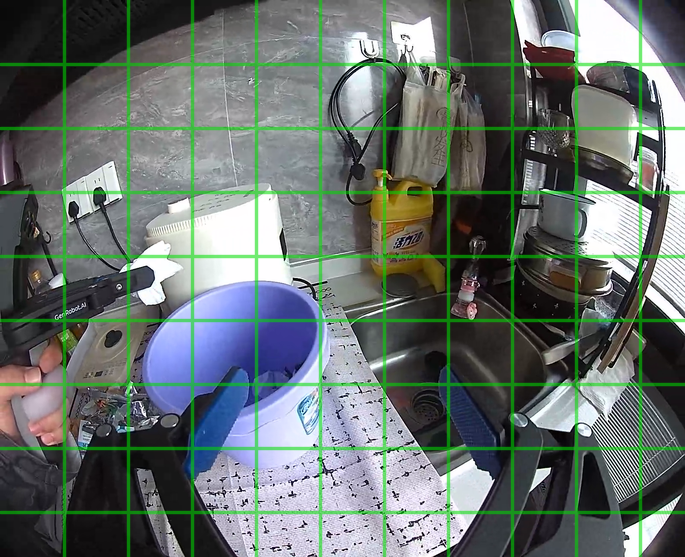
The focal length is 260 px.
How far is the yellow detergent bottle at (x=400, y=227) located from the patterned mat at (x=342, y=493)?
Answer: Going straight from the yellow detergent bottle at (x=400, y=227) to the patterned mat at (x=342, y=493) covers 49 centimetres.
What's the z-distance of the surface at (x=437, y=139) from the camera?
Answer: The surface at (x=437, y=139) is at a depth of 44 centimetres.
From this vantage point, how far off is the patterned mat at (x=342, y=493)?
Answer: The patterned mat at (x=342, y=493) lies at roughly 24 centimetres from the camera.
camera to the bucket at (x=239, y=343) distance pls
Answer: The bucket at (x=239, y=343) lies at roughly 33 centimetres from the camera.
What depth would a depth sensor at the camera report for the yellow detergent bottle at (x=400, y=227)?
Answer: The range from the camera to the yellow detergent bottle at (x=400, y=227) is 53 centimetres.
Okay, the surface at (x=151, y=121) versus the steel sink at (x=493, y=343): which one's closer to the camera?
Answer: The surface at (x=151, y=121) and the steel sink at (x=493, y=343) differ in depth, and the closer of them is the surface at (x=151, y=121).
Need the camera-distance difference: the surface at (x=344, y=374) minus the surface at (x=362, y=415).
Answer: Compared with the surface at (x=362, y=415), the surface at (x=344, y=374) is farther from the lens by 6 centimetres.
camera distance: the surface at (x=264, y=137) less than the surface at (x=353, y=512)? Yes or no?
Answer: No.
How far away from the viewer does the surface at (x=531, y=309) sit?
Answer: The depth of the surface at (x=531, y=309) is 43 centimetres.
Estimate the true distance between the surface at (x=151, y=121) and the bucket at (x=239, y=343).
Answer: The actual distance between the surface at (x=151, y=121) and the bucket at (x=239, y=343) is close to 47 centimetres.
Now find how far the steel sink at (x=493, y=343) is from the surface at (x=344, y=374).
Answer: The segment joining the surface at (x=344, y=374) and the steel sink at (x=493, y=343) has a length of 34 centimetres.
